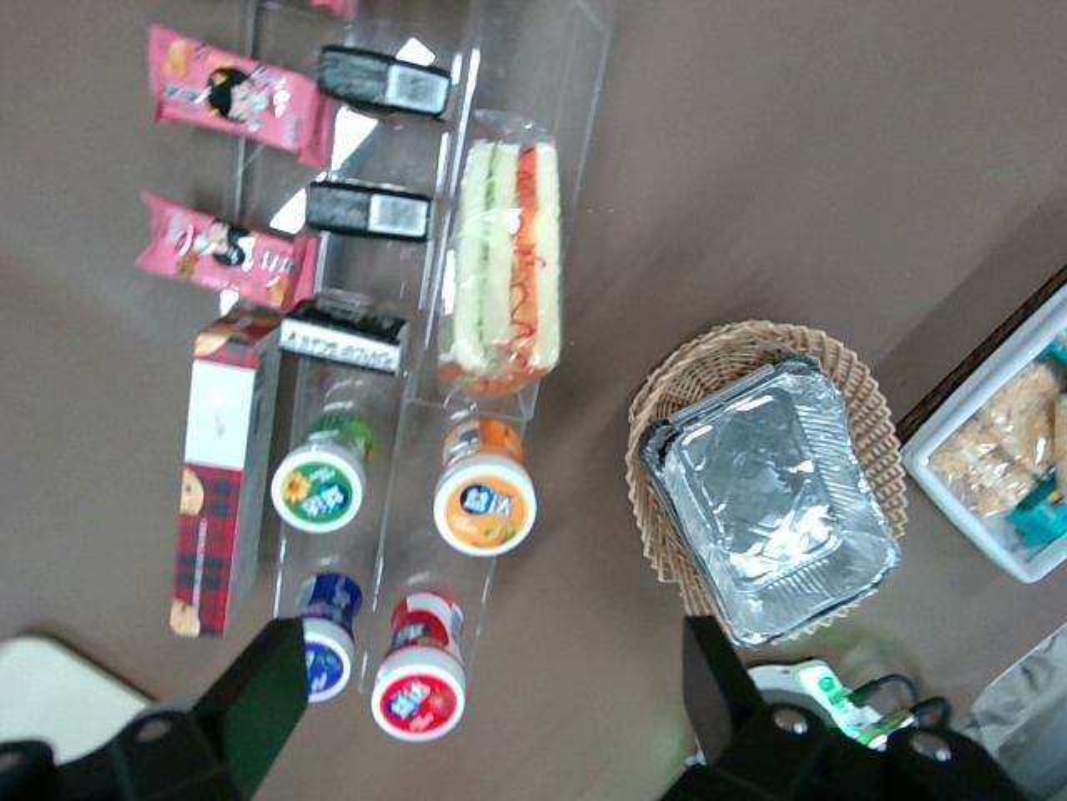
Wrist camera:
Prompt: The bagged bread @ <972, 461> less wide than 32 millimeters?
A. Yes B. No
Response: B

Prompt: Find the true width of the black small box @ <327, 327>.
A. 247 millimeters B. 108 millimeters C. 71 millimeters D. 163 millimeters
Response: C

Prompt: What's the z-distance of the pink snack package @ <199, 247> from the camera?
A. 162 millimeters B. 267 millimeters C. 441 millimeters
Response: C

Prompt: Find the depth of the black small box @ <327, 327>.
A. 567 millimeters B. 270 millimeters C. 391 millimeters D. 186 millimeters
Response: C

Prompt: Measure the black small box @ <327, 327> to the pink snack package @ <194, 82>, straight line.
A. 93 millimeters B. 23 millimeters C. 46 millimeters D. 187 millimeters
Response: D

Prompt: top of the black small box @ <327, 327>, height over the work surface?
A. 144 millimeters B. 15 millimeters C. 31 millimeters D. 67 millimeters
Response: A

